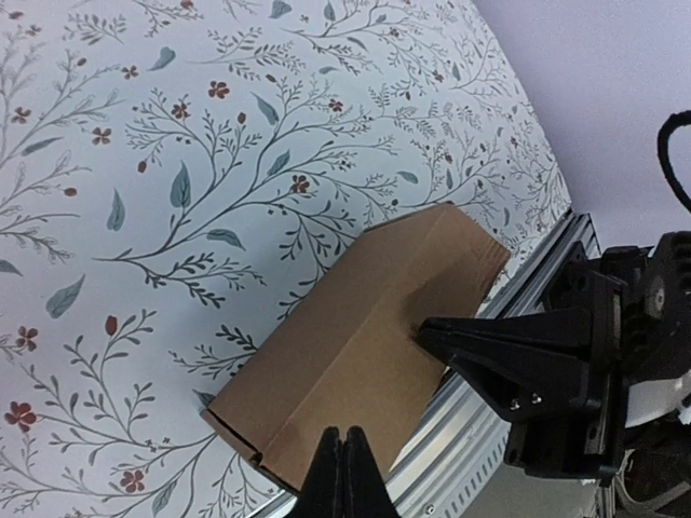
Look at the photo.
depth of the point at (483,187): 40.5 centimetres
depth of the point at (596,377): 12.7 centimetres
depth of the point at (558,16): 48.8 centimetres
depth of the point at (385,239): 23.5 centimetres
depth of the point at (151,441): 18.0 centimetres
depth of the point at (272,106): 26.9 centimetres
